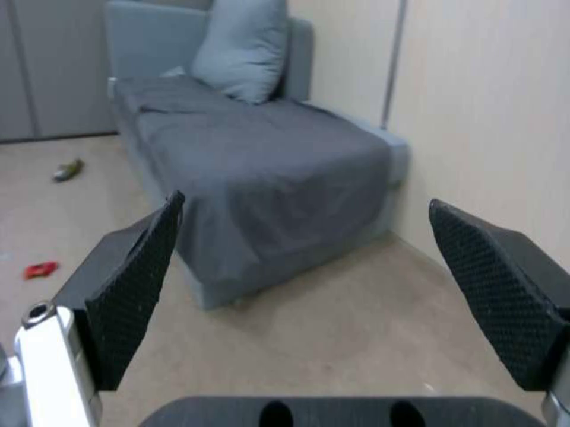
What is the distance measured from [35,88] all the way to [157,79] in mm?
616

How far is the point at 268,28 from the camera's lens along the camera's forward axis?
121.7 cm

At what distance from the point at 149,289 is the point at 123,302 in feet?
0.05

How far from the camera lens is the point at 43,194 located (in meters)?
1.08

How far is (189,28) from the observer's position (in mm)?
1260

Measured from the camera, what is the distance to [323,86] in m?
1.25

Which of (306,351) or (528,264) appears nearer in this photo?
(528,264)

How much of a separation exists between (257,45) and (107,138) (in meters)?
0.97

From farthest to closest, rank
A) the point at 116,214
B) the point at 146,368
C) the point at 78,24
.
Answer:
the point at 78,24 > the point at 116,214 > the point at 146,368

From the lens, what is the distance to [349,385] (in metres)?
0.66

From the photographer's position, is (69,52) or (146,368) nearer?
(146,368)

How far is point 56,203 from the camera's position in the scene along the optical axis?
1049 mm

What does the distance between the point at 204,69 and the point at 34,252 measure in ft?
2.64

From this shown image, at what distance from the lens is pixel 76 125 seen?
58.69 inches

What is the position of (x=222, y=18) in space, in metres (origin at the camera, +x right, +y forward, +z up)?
(-0.272, 1.230, 0.625)

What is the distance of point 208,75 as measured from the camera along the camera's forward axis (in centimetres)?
127.2

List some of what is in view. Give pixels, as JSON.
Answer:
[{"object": "sofa", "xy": [256, 166]}]

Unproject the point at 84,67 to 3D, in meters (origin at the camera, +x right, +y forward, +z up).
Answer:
(-0.997, 1.425, 0.545)
